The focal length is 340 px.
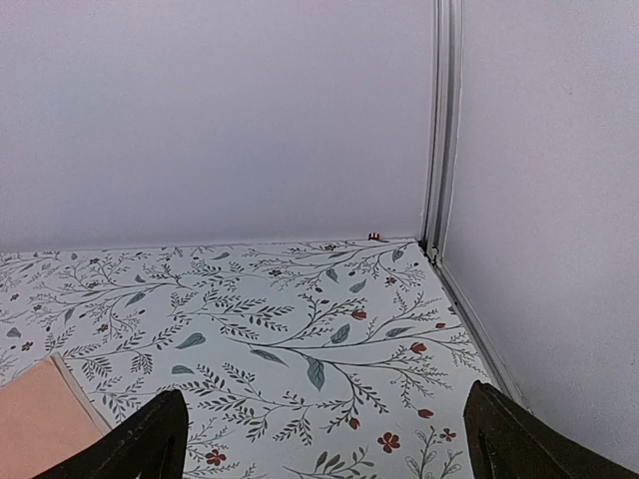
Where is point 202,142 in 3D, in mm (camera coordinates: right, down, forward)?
(-169, -135, 449)

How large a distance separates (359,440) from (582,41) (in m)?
0.344

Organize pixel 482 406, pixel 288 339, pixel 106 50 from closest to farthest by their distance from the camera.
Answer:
pixel 482 406 < pixel 288 339 < pixel 106 50

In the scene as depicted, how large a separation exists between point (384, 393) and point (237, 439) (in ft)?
0.404

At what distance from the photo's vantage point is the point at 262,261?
44.7 cm

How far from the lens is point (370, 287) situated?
0.392 m

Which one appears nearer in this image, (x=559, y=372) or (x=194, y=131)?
(x=559, y=372)

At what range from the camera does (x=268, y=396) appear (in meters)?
0.256

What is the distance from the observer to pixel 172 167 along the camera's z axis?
0.462m

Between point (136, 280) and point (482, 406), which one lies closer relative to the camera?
point (482, 406)

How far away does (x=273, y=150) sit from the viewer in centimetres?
46.1

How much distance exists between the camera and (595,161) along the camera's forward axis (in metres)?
0.188

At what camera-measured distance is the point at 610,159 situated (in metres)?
0.173

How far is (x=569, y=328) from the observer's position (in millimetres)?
221

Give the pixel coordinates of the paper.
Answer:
(35,420)

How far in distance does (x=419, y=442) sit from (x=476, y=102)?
0.373m

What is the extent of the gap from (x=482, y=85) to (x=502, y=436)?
0.391 meters

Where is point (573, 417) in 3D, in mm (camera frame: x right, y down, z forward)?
(204, 146, 197)
